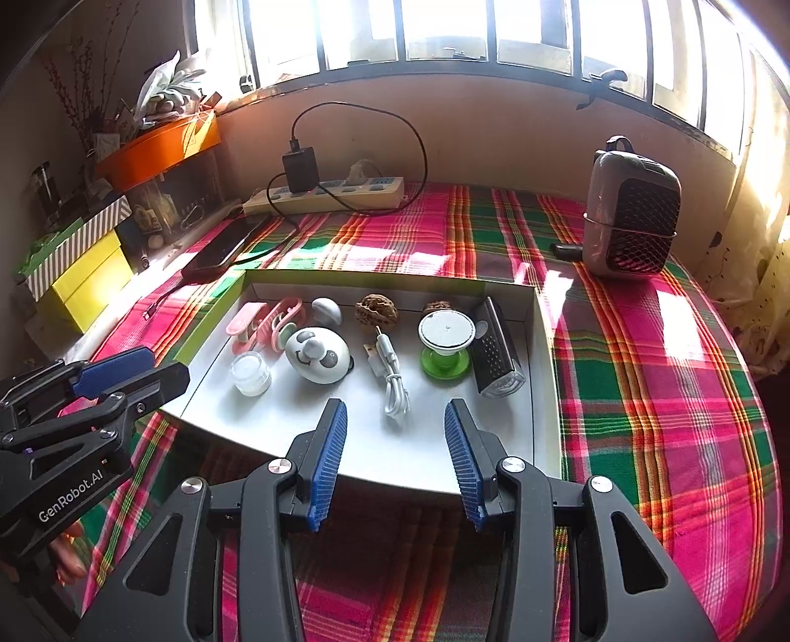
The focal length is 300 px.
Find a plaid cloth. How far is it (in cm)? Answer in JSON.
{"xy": [629, 357], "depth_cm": 18.8}
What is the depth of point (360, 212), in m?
0.38
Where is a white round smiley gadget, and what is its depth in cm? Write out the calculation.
Location: (316, 353)
Edge pixels: (296, 331), (342, 378)
Apparent size = sqrt((342 - 296)^2 + (378 - 331)^2) = 66 px
Real size: about 4.4 cm
Distance = focal length * real size / apparent size = 300 * 4.4 / 66 = 20.0 cm
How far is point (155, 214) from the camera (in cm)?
39.8
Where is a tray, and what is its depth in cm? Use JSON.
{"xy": [404, 453], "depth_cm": 16.0}
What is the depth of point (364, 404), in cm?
18.4
